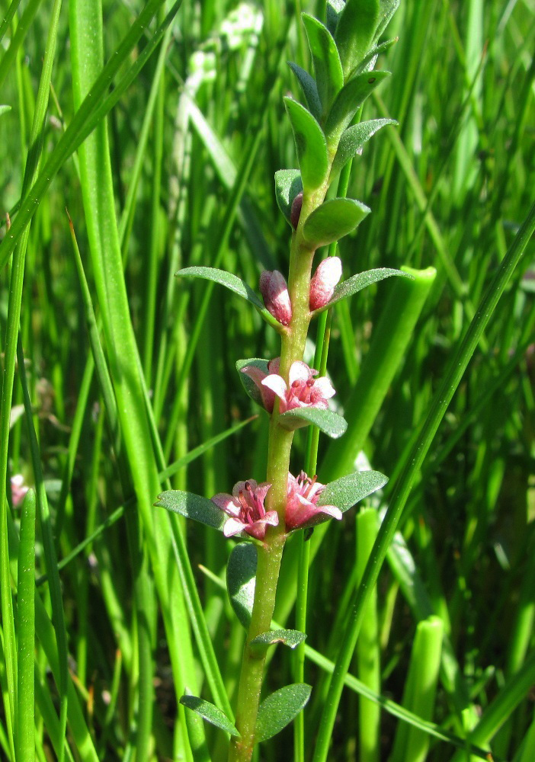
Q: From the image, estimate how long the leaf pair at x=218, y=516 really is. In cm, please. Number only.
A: 1.9
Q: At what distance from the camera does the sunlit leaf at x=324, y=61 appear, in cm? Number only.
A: 8.1
